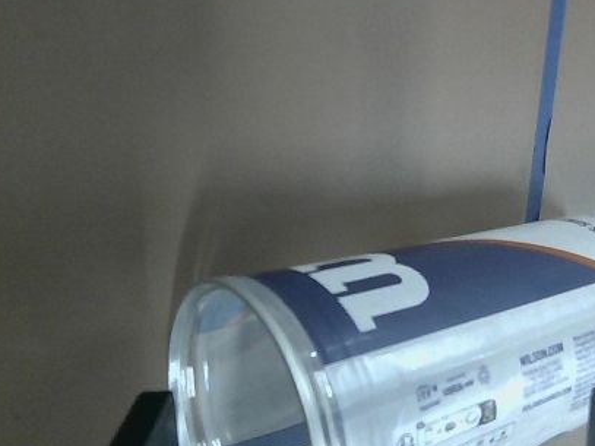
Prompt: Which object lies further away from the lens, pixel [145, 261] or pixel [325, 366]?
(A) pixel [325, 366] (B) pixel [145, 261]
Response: (B)

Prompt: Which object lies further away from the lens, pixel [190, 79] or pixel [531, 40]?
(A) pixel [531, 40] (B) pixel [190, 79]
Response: (A)

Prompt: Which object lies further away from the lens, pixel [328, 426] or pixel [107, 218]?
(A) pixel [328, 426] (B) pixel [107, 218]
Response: (B)

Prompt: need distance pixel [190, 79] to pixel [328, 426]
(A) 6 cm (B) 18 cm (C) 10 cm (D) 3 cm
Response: (C)

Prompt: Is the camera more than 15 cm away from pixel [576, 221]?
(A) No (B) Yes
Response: (B)

